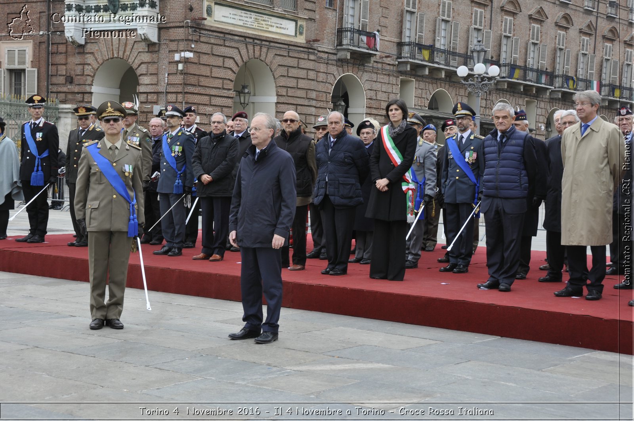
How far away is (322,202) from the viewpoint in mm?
9758

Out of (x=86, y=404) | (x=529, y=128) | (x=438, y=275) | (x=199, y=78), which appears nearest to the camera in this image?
(x=86, y=404)

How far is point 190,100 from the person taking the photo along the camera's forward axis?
25.3 metres

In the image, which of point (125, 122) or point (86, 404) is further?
point (125, 122)

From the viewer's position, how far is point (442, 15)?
37.2 m

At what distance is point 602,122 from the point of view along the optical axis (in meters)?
7.80

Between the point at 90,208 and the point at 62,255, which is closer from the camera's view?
the point at 90,208

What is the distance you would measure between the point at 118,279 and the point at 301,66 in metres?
22.6

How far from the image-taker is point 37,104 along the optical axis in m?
12.6

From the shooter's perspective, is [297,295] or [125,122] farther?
[125,122]

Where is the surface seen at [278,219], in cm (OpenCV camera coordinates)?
(-34, 8, 711)

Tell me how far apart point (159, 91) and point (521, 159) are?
18.7 m

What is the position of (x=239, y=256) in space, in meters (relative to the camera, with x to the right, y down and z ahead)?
(-1.07, 0.65, 11.35)

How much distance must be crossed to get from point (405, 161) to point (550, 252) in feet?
6.92

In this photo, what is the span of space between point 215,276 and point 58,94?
20.3 meters

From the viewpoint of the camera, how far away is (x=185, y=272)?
380 inches

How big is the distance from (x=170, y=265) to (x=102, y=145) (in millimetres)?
2758

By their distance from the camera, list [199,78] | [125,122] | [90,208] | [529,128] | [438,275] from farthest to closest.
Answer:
[529,128] → [199,78] → [125,122] → [438,275] → [90,208]

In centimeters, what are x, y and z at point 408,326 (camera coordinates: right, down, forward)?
(89, 113, 791)

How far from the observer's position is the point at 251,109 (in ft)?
95.6

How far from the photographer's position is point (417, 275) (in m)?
9.71

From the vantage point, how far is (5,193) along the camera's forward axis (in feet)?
41.2

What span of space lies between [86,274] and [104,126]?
10.8 ft
